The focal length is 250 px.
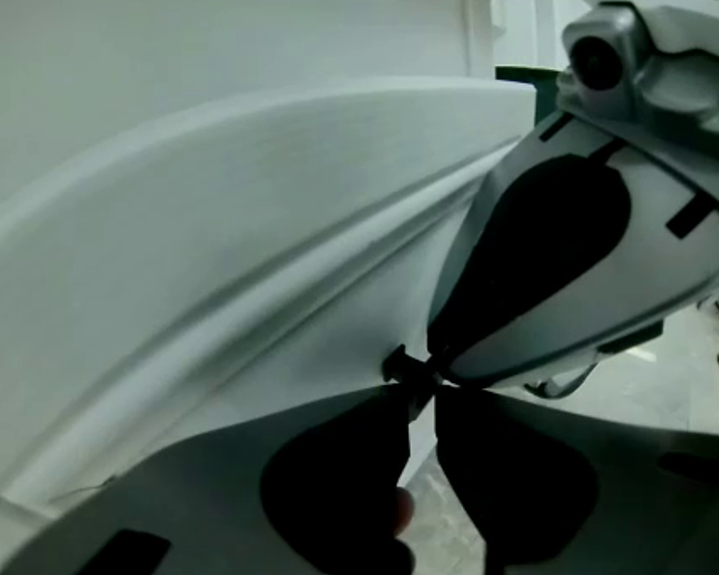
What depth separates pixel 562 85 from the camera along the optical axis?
0.191 ft

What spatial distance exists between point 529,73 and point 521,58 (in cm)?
168.9

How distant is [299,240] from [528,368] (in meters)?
0.091

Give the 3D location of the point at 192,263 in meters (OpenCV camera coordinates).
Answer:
(-0.053, -0.007, 0.078)

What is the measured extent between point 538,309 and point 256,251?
9.3 centimetres

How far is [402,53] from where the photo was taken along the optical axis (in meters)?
0.093

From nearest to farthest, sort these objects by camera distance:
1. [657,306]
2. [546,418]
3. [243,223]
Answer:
[657,306], [546,418], [243,223]

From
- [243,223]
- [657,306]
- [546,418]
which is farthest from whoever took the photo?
[243,223]

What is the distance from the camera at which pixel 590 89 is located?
0.042 metres

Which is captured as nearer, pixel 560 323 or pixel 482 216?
pixel 560 323

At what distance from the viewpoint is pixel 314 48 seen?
0.072 meters

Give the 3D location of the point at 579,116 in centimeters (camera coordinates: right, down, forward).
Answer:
(7.2, -5.9, 5.5)

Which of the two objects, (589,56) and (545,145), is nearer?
(589,56)

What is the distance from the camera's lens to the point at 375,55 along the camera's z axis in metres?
0.086

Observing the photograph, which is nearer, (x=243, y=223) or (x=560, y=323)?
(x=560, y=323)

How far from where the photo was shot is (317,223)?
0.102 meters

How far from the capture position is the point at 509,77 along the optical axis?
0.725ft

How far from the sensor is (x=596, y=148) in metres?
0.050

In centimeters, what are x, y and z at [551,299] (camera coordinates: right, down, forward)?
(5.0, 0.4, 5.6)

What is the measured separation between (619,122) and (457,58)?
0.389ft

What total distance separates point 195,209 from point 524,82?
37.0 cm

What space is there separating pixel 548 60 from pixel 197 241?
9.003 feet

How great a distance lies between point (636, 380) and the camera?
1.334ft
